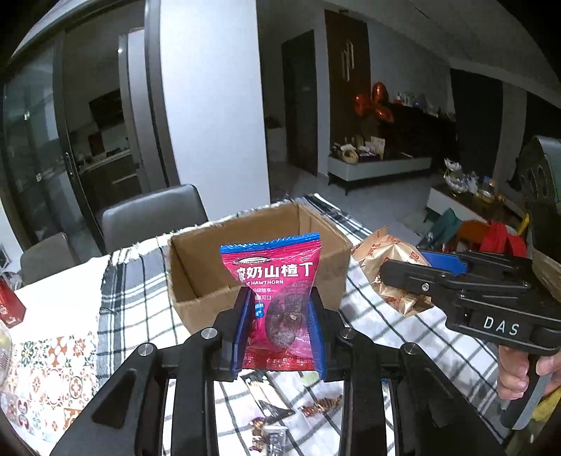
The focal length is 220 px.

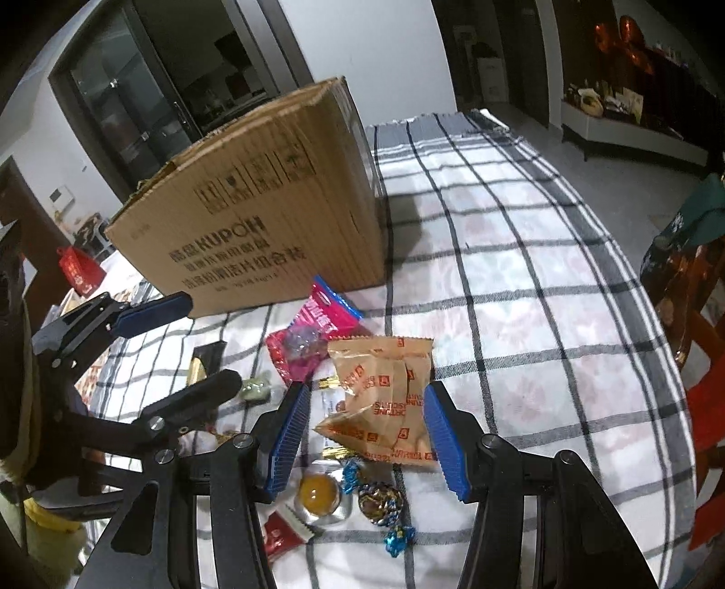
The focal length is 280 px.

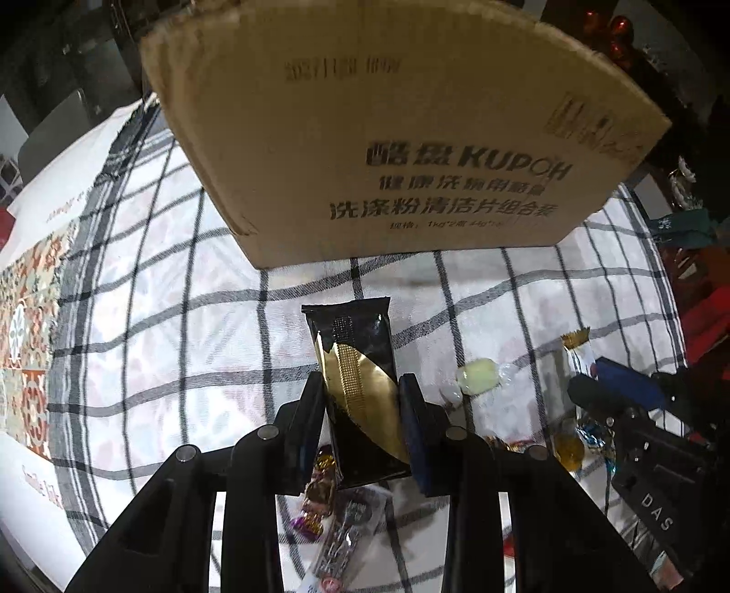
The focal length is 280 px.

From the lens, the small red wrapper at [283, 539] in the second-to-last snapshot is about 12.1 centimetres away.
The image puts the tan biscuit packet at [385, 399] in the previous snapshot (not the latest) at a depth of 14.1 centimetres.
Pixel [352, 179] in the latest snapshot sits 10.6 centimetres from the camera.
